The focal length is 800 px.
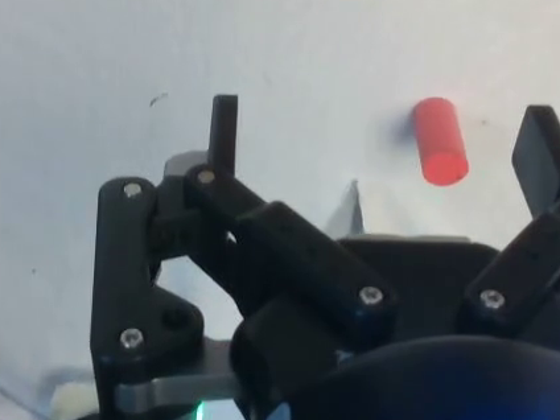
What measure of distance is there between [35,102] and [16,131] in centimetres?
3.1

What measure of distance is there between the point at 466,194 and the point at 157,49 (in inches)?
9.69

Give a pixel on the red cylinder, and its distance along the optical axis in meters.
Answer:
(440, 140), 0.505 meters

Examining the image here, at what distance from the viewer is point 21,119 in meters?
0.56

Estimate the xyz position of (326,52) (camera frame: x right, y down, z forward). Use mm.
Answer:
(30, -101, 518)

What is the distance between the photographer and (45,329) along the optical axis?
0.71 m

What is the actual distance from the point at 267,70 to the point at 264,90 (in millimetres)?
15

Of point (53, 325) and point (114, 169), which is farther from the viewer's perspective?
point (53, 325)

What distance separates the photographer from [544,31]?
506 millimetres

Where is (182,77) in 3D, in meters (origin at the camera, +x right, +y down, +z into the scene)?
(-0.064, -0.088, 0.534)

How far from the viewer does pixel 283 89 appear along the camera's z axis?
538 millimetres

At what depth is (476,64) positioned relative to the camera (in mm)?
523

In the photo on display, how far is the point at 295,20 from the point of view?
1.653 ft

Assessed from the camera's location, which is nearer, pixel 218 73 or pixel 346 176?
pixel 218 73

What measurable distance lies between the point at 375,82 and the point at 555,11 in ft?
0.38

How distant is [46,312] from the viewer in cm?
69.9

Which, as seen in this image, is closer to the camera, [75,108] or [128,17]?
[128,17]

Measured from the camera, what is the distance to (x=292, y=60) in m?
0.52
